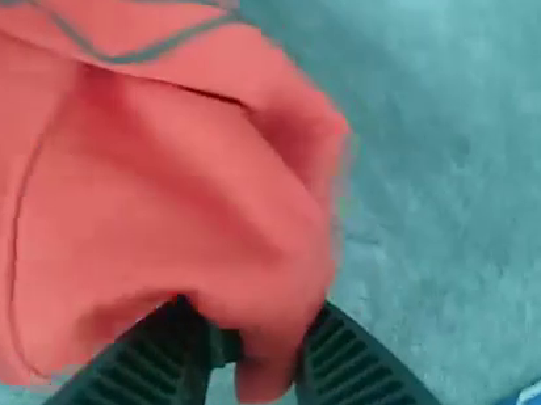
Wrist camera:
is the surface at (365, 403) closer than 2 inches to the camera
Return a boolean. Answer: False
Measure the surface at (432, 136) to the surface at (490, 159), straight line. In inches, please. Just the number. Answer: 1.2
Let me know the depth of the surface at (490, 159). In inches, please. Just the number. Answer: 10.7
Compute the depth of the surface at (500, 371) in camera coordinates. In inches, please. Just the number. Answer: 11.3
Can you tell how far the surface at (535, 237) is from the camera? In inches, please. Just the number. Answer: 11.0
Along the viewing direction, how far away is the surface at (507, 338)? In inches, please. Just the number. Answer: 11.2
